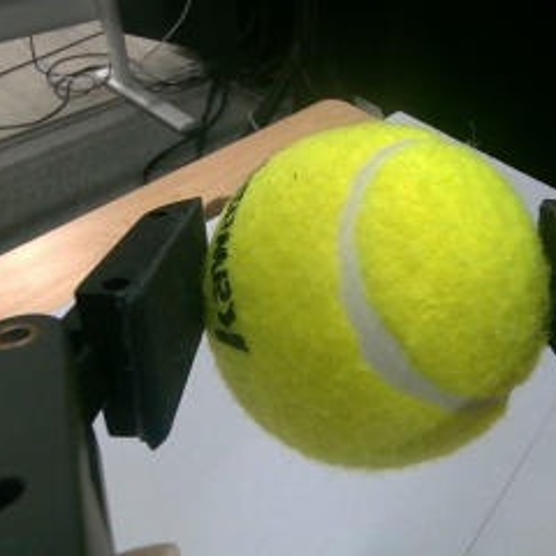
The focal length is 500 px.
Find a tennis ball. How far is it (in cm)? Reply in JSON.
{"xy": [376, 281], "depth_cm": 8.2}
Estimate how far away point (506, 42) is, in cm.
107.5
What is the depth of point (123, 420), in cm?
8.2
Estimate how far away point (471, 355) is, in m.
0.086
